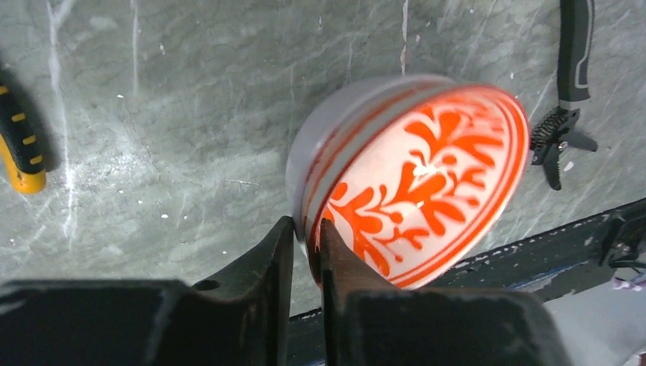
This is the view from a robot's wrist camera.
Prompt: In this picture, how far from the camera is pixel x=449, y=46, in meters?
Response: Roughly 0.194 meters.

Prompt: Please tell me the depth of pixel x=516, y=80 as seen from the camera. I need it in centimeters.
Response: Roughly 22.2 centimeters.

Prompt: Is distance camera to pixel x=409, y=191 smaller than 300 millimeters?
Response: Yes.

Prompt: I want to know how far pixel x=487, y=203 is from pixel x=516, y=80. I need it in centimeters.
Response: Roughly 10.1 centimeters.

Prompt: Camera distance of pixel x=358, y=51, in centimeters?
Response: Roughly 17.8 centimeters.

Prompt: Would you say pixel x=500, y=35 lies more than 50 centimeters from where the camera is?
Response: No.

